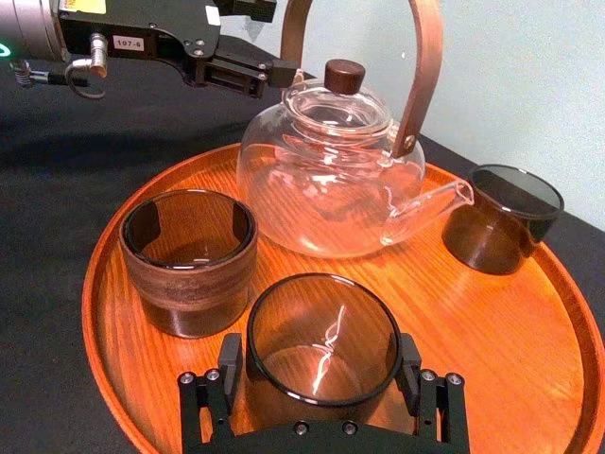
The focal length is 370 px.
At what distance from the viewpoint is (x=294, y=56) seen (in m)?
0.28

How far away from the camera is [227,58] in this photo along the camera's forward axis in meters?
0.25

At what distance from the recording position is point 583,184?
0.37m

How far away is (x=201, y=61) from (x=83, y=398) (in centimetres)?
20.9

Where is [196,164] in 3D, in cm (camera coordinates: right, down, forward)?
(-9.9, -6.3, 33.9)

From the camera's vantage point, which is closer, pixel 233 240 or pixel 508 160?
pixel 233 240

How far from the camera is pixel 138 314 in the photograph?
220 millimetres

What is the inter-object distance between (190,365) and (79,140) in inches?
11.54

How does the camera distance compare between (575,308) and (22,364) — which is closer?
(22,364)

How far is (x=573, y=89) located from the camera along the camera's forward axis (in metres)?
0.35

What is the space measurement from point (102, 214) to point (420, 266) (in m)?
0.25

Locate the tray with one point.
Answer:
[492, 321]

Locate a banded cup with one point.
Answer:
(188, 260)

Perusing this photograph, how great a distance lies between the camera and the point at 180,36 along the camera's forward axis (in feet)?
0.80

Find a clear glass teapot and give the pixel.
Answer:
(325, 170)

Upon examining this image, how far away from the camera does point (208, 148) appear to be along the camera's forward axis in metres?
0.39

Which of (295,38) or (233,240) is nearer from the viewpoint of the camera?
(233,240)

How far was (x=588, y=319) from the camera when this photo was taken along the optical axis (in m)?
0.24

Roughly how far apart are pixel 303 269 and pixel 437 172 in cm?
19.0

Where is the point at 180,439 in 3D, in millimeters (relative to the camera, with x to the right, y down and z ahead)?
(-58, 95, 170)
